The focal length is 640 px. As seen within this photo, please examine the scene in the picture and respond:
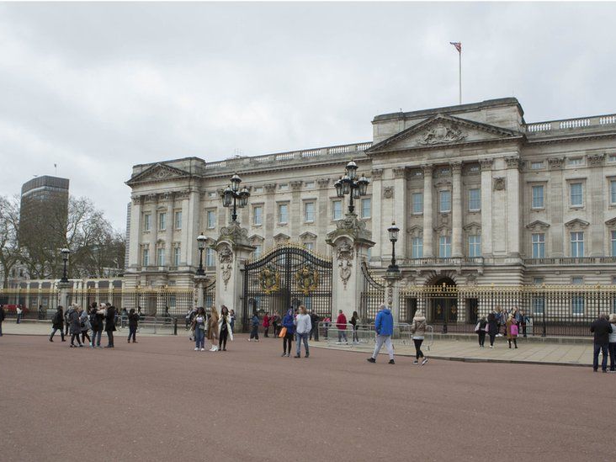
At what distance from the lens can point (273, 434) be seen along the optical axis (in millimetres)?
7844

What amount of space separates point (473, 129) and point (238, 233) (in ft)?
94.3

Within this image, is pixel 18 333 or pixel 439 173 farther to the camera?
pixel 439 173

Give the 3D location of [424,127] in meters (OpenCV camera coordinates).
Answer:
(9.84, -8.74, 54.03)

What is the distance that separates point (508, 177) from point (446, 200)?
5915mm

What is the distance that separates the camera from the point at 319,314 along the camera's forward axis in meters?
31.2

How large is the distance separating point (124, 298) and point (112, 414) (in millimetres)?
50912

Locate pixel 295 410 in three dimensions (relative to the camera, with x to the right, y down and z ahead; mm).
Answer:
(-179, 2650, 9507)

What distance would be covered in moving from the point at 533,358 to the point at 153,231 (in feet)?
181

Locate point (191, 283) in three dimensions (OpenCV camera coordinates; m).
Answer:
(-11.57, 5.18, 64.14)

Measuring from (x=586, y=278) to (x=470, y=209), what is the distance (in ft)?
34.2

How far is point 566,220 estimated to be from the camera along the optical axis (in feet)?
165

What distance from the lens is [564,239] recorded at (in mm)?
50099

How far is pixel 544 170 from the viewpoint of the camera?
168 ft

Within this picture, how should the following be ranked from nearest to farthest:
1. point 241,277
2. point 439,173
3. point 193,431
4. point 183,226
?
point 193,431 → point 241,277 → point 439,173 → point 183,226

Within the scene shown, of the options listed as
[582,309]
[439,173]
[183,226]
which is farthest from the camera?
[183,226]

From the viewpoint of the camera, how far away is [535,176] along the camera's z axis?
5155 cm

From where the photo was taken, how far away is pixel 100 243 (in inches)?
2944

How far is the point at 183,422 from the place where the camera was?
848cm

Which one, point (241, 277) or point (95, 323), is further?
point (241, 277)

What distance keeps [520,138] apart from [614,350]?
36324 mm

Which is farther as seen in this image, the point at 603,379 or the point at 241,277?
the point at 241,277

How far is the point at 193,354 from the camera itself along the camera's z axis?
1956cm
